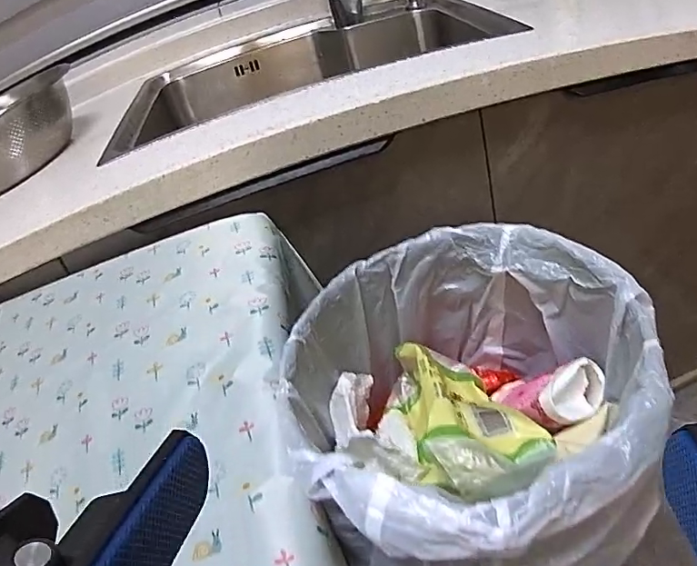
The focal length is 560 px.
For the surface at (522,274) versus the surface at (233,247), closer to the camera is the surface at (522,274).
The camera sees the surface at (543,170) at a depth of 648mm.
In camera coordinates, the surface at (591,514) has a depth of 253mm.
In the comparison between the surface at (525,279) and the surface at (150,166), the closer to the camera is the surface at (525,279).
Along the camera's viewing axis, the surface at (662,163) is 674mm out.
In the real scene, the surface at (591,514) and the surface at (150,166) are separated by 531mm, point to point.
